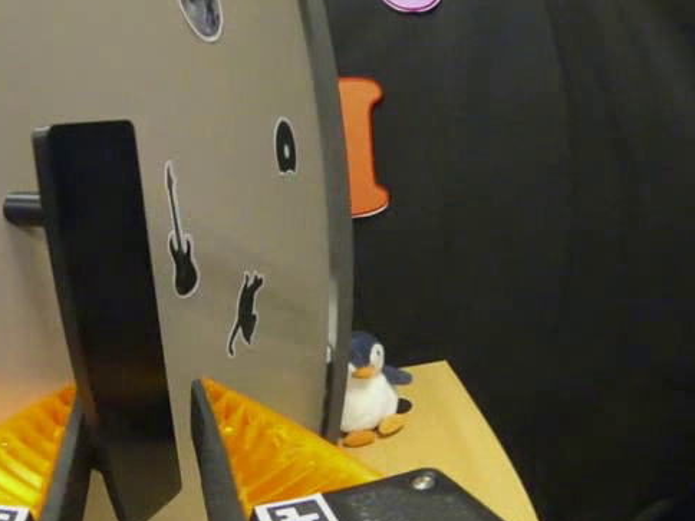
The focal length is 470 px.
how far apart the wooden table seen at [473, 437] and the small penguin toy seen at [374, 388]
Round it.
About 22 cm.
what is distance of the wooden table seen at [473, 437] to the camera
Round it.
About 77 cm.
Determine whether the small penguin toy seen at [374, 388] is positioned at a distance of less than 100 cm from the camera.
Yep.
